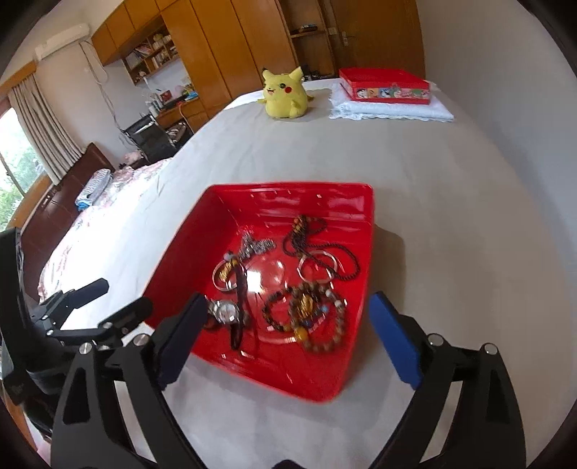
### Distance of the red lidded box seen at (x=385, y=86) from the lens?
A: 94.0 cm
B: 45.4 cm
B

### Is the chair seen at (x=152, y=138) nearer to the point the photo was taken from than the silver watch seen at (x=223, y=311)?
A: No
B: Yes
A

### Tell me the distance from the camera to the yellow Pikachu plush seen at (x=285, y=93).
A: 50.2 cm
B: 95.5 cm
A

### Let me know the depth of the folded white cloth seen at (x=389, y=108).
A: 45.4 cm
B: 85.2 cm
A

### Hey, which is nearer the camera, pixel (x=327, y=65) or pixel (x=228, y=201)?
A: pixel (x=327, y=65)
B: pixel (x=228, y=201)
B

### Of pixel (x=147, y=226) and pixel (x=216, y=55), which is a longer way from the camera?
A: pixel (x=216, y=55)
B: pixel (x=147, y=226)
A

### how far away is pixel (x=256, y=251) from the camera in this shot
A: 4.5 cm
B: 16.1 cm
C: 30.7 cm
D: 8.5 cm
C

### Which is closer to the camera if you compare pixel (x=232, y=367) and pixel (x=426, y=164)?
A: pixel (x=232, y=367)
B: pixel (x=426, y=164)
A

